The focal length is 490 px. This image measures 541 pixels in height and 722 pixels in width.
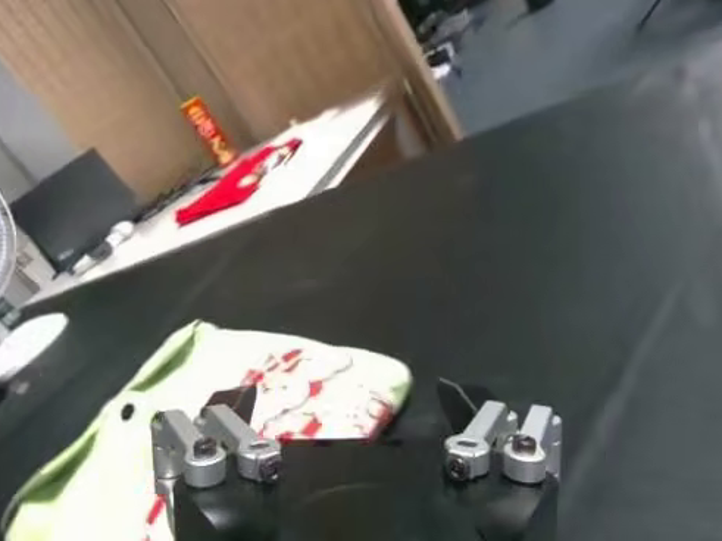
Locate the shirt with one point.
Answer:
[280, 385]

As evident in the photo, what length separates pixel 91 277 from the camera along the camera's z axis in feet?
3.754

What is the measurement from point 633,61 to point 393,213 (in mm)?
2660

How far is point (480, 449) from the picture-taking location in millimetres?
159

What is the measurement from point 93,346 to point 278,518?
669 millimetres

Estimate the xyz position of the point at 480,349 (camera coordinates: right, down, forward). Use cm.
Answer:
(6.6, 4.4, 27.7)

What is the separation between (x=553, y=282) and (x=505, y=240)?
66 mm

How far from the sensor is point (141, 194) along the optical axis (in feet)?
6.213

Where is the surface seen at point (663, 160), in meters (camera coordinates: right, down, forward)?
(0.192, -0.070, 0.322)

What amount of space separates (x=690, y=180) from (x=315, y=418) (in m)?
0.257

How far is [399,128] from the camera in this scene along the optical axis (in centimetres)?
117.2

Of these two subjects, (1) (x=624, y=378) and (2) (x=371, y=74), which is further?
(2) (x=371, y=74)

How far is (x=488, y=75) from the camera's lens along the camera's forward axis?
3.754m

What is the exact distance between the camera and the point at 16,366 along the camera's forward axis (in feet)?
2.713

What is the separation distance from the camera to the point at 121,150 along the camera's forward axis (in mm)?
1834

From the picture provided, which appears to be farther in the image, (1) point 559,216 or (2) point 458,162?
(2) point 458,162

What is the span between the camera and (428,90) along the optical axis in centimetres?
97.2

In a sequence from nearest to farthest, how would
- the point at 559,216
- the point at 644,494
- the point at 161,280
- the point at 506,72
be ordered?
the point at 644,494, the point at 559,216, the point at 161,280, the point at 506,72
